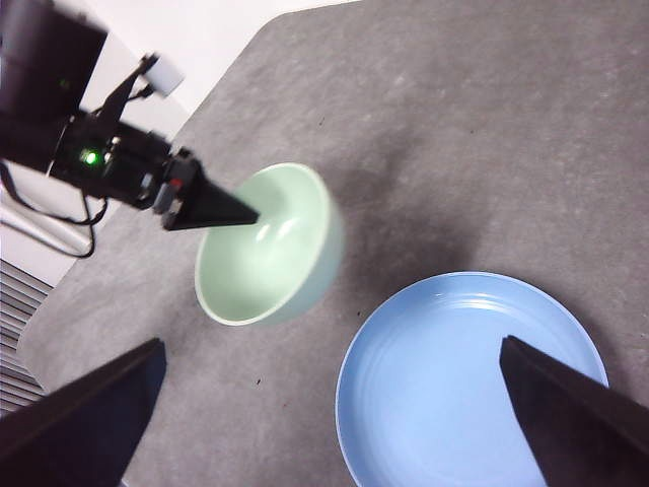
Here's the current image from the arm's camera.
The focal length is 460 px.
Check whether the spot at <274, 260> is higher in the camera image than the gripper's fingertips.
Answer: Yes.
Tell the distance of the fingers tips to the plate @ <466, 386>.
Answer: 26.8 cm.
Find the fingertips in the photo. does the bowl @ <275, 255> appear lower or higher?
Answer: Higher.
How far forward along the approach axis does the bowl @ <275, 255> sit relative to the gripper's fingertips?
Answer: 28.3 cm.
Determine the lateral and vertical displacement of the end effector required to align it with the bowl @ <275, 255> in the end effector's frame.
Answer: 5.3 cm left; 9.1 cm down.
